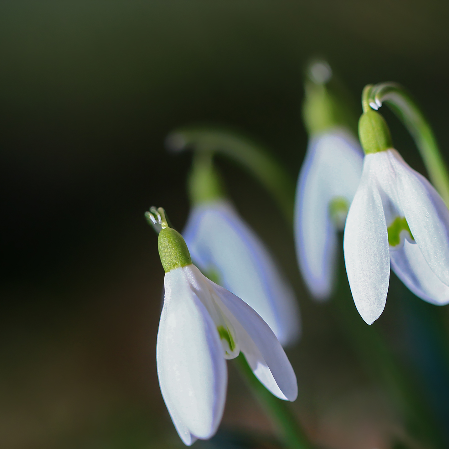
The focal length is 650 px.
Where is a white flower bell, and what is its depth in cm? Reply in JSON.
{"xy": [207, 343], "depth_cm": 7.0}
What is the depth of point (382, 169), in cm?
7.7
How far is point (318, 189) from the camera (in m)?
0.10
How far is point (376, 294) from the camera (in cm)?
7.4
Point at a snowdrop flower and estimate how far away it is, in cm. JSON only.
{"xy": [323, 183], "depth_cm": 9.7}
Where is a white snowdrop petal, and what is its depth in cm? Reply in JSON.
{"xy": [189, 360], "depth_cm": 7.0}
